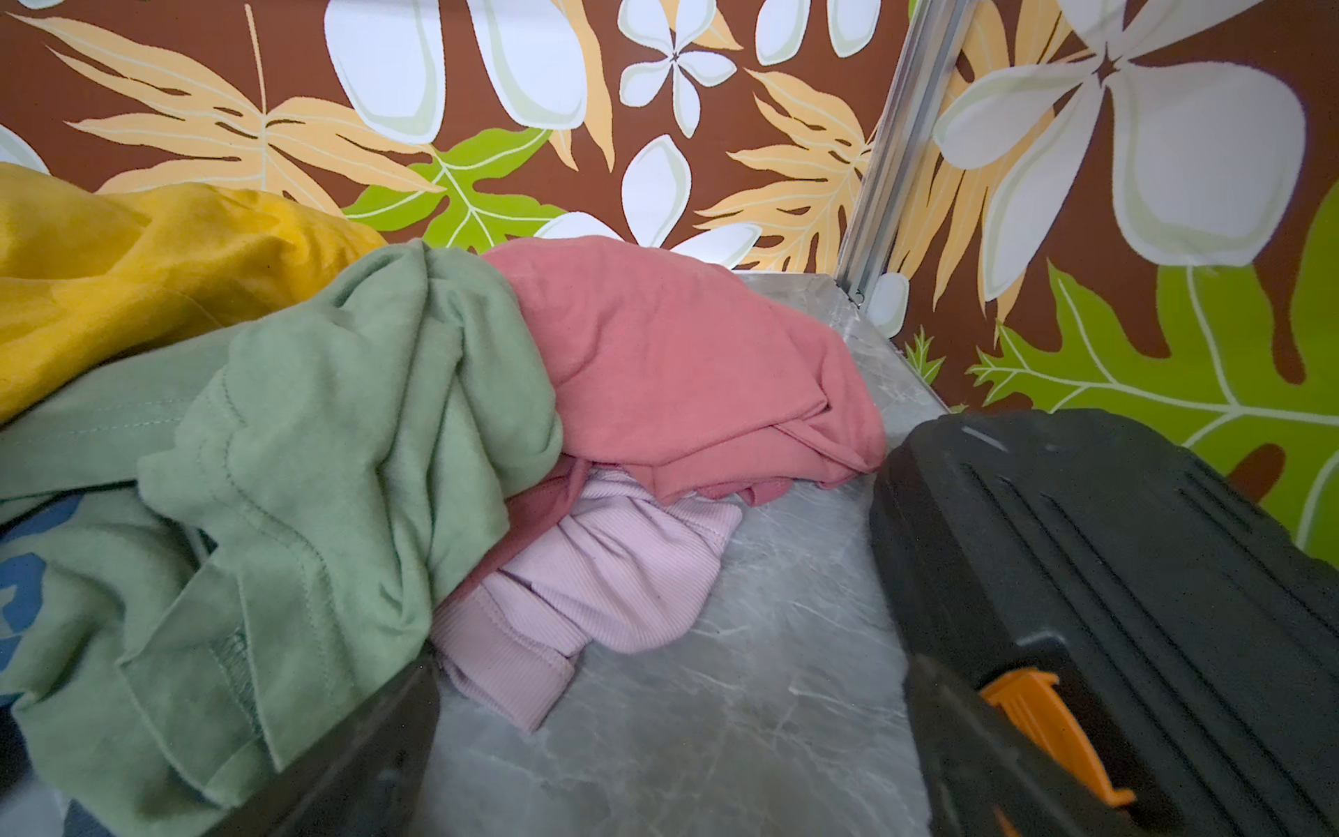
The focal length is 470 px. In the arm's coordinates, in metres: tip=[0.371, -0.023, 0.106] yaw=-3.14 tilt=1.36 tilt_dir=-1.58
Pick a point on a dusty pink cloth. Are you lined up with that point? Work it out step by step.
Dusty pink cloth: pixel (611, 579)
Spot straight below the gripper: (645, 823)
Error right in the picture ≈ -0.017 m
Error up in the picture ≈ 0.069 m
Picture right, in the arm's axes = (cos(yaw), sin(yaw)) = (cos(-3.14), sin(-3.14)) = (-1.000, -0.002)
Picture up, in the arm's axes = (-sin(yaw), cos(yaw)) = (0.002, -1.000)
Move = error right · picture right + error up · picture up = -0.017 · (-1.000, -0.002) + 0.069 · (0.002, -1.000) = (0.017, -0.069) m
New position = tip + move = (0.371, -0.023) + (0.017, -0.069) = (0.388, -0.092) m
Length of the move = √(0.017² + (-0.069)²) = 0.071 m
Lined up (within 0.02 m)? 0.071 ≥ 0.02, so no
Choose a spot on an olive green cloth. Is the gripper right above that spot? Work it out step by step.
Olive green cloth: pixel (365, 431)
Spot straight below the gripper: (645, 823)
Error right in the picture ≈ -0.089 m
Error up in the picture ≈ 0.064 m
Picture right, in the arm's axes = (cos(yaw), sin(yaw)) = (cos(-3.14), sin(-3.14)) = (-1.000, -0.002)
Picture up, in the arm's axes = (-sin(yaw), cos(yaw)) = (0.002, -1.000)
Move = error right · picture right + error up · picture up = -0.089 · (-1.000, -0.002) + 0.064 · (0.002, -1.000) = (0.089, -0.064) m
New position = tip + move = (0.371, -0.023) + (0.089, -0.064) = (0.460, -0.087) m
Length of the move = √(0.089² + (-0.064)²) = 0.110 m
Lined up (within 0.02 m)? 0.110 ≥ 0.02, so no
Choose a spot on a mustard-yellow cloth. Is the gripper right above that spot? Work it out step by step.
Mustard-yellow cloth: pixel (132, 271)
Spot straight below the gripper: (645, 823)
Error right in the picture ≈ -0.199 m
Error up in the picture ≈ 0.127 m
Picture right, in the arm's axes = (cos(yaw), sin(yaw)) = (cos(-3.14), sin(-3.14)) = (-1.000, -0.002)
Picture up, in the arm's axes = (-sin(yaw), cos(yaw)) = (0.002, -1.000)
Move = error right · picture right + error up · picture up = -0.199 · (-1.000, -0.002) + 0.127 · (0.002, -1.000) = (0.199, -0.127) m
New position = tip + move = (0.371, -0.023) + (0.199, -0.127) = (0.570, -0.150) m
Length of the move = √(0.199² + (-0.127)²) = 0.236 m
Lined up (within 0.02 m)? 0.236 ≥ 0.02, so no
